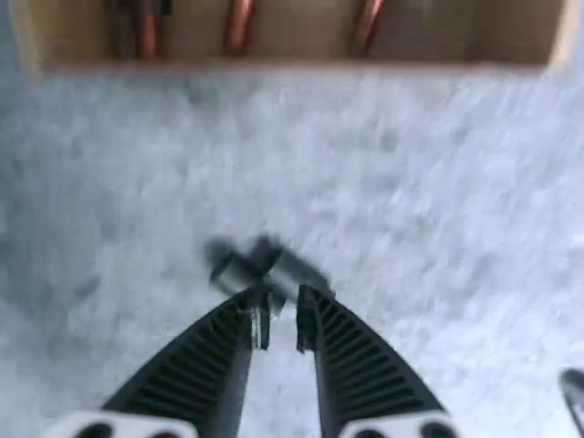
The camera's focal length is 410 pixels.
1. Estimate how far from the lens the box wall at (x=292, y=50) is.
The depth is 0.16 metres.
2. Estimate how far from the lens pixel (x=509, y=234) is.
The depth is 0.18 metres.
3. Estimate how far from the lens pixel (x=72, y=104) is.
The depth is 0.17 metres.
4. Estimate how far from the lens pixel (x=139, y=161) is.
The depth is 0.18 metres.
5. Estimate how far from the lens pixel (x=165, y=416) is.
The depth is 0.08 metres.
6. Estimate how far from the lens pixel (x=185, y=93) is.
The depth is 0.17 metres.
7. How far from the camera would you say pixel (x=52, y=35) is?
About 0.12 metres.
